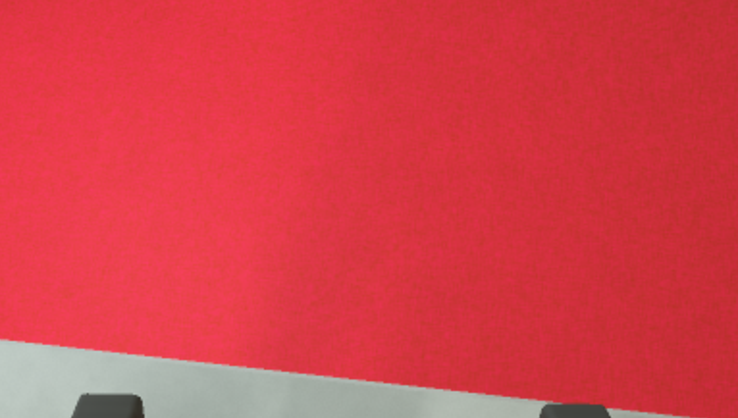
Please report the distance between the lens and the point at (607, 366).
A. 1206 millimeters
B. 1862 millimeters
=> A. 1206 millimeters
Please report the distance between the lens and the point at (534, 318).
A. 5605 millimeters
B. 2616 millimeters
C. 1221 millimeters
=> C. 1221 millimeters
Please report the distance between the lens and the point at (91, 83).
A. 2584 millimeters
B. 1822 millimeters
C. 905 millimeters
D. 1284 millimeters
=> D. 1284 millimeters
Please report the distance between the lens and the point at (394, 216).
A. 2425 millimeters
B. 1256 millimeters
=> B. 1256 millimeters
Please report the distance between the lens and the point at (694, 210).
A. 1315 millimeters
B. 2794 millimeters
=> A. 1315 millimeters
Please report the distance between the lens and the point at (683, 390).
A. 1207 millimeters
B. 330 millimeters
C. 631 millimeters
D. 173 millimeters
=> A. 1207 millimeters
